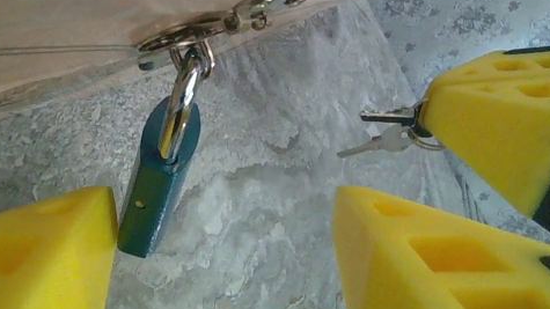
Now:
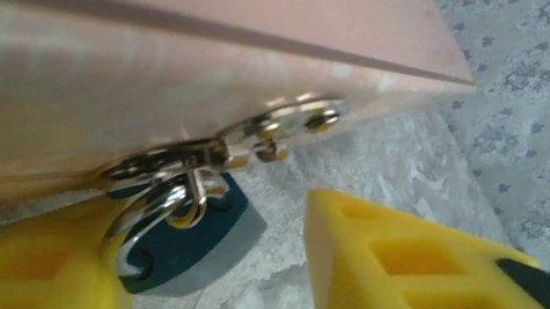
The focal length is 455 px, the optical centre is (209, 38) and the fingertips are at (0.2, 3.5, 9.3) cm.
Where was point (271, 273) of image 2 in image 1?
[236, 168]
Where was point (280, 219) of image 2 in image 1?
[245, 126]
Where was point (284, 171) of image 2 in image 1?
[248, 88]
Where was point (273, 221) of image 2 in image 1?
[239, 127]
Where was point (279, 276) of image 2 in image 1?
[243, 170]
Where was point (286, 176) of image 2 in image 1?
[250, 91]
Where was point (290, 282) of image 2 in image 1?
[252, 177]
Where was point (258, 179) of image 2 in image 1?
[225, 92]
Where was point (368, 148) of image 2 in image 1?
[325, 76]
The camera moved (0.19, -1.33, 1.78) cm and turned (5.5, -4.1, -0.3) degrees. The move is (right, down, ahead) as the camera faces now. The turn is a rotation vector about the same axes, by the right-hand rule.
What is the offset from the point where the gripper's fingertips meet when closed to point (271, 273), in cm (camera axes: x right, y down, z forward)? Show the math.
In image 1: (236, 168)
Lens distortion: small
Corrected for the turn = (236, 168) rotated by (-5.5, 4.1, 0.3) degrees = (270, 218)
Parallax in y = 218 − 273 = -55 px
Pixels from centre = 218 − 38 = 180 px
Depth = (focal length × move down − pixels from centre × move ahead) / parallax = (455 × (-1.33) − 180 × 1.78) / (-55) = (-605.15 − 320.4) / (-55) = -925.55 / (-55) = 16.8 cm
Right of the camera = (x − centre x) × depth / focal length = (271 − 209) × 16.8 / 455 = 2.3 cm
Down from the camera = (y − centre y) × depth / focal length = (273 − 38) × 16.8 / 455 = 8.7 cm
Offset = (right, down, depth) − fingertips = (2.3, 8.7, 16.8) − (0.2, 3.5, 9.3) = (2.1, 5.2, 7.5) cm
If I closed now, would that point be between the fingertips? no
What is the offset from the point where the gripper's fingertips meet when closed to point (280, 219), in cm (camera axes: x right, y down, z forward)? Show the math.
In image 1: (245, 126)
Lens distortion: small
Corrected for the turn = (245, 126) rotated by (-5.5, 4.1, 0.3) degrees = (279, 174)
Parallax in y = 174 − 219 = -45 px
Pixels from centre = 174 − 38 = 136 px
Depth = (focal length × move down − pixels from centre × move ahead) / parallax = (455 × (-1.33) − 136 × 1.78) / (-45) = (-605.15 − 242.08) / (-45) = -847.23 / (-45) = 18.8 cm
Right of the camera = (x − centre x) × depth / focal length = (280 − 209) × 18.8 / 455 = 2.9 cm
Down from the camera = (y − centre y) × depth / focal length = (219 − 38) × 18.8 / 455 = 7.5 cm
Offset = (right, down, depth) − fingertips = (2.9, 7.5, 18.8) − (0.2, 3.5, 9.3) = (2.7, 4.0, 9.5) cm
If I closed now, would that point be between the fingertips? no
